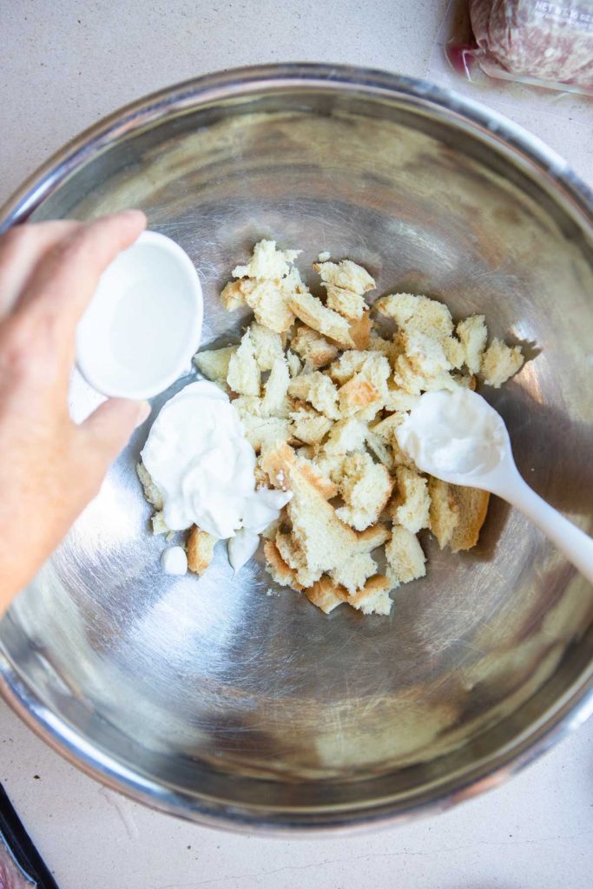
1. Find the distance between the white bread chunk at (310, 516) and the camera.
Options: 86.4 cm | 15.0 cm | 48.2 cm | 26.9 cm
48.2 cm
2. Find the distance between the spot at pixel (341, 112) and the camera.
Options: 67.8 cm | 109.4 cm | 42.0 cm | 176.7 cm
42.0 cm
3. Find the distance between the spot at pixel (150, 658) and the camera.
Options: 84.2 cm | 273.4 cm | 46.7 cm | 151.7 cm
46.7 cm
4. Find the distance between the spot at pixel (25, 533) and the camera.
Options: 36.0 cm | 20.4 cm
36.0 cm
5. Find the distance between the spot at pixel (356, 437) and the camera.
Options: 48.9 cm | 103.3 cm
48.9 cm
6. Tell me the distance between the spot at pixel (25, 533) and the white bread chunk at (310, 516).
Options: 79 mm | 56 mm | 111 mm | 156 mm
156 mm
